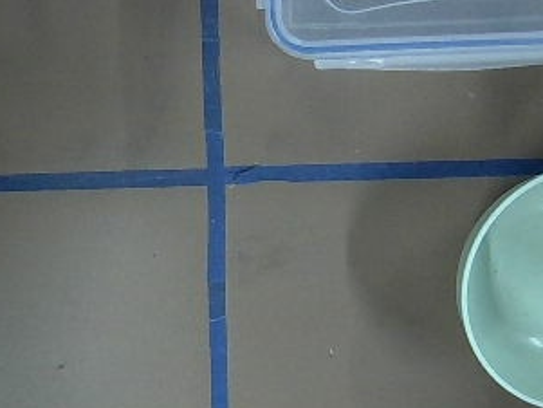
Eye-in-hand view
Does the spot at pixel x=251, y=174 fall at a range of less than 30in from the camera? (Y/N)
Y
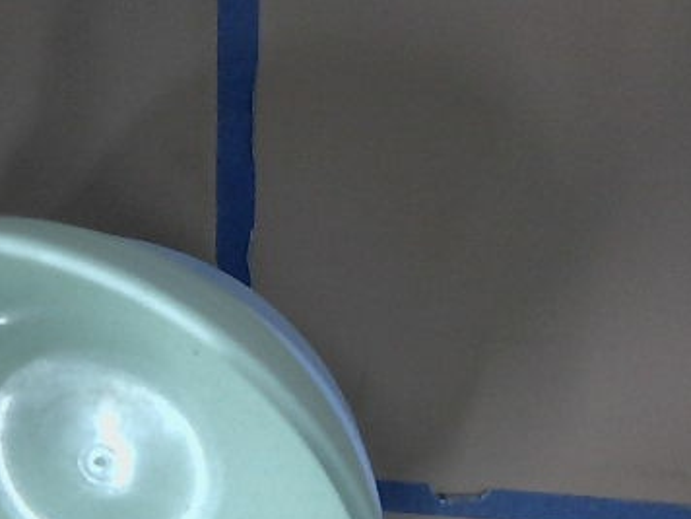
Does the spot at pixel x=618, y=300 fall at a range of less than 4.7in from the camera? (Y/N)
N
